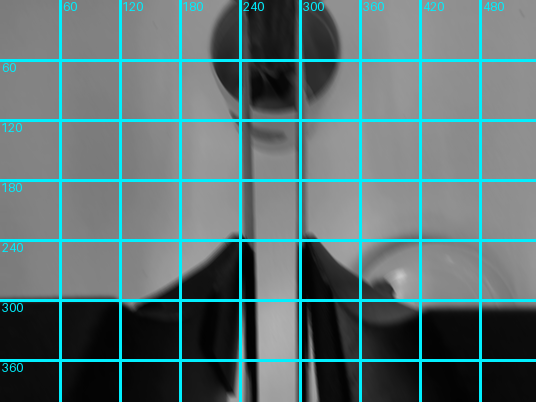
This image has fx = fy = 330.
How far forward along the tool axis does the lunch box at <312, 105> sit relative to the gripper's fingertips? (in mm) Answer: 148
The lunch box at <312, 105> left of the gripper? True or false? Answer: False.
